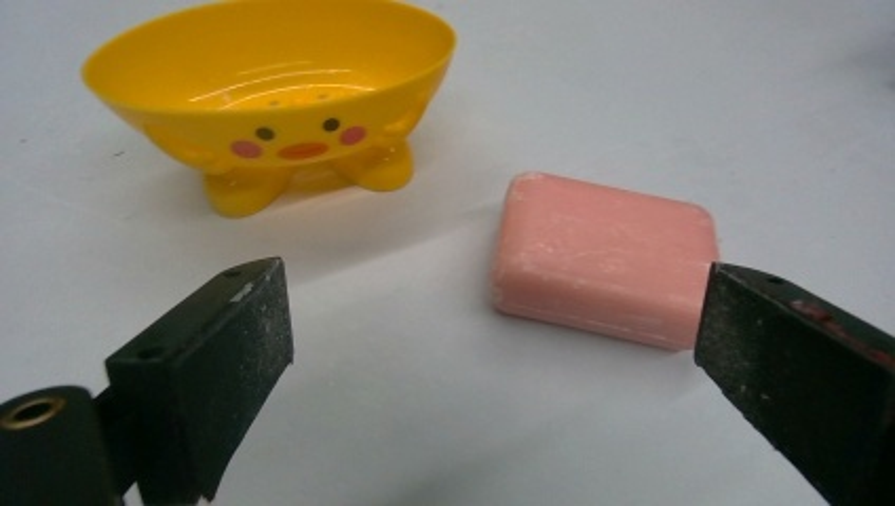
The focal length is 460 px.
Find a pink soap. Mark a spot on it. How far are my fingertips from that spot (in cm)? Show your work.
Where the fingertips would meet: pixel (486, 283), depth ~ 11.4 cm
Pink soap: pixel (602, 258), depth ~ 15.0 cm
Forward = object depth - fingertip depth = 15.0 - 11.4 = 3.6 cm
Right of the fingertips ~ 4.1 cm
Down from the fingertips ~ -0.6 cm
Total distance = sqrt(forward**2 + right**2 + down**2) = sqrt(3.6**2 + 4.1**2 + (-0.6)**2) = 5.5 cm
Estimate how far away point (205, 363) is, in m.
0.065
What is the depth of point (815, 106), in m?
0.259
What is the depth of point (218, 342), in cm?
6.8
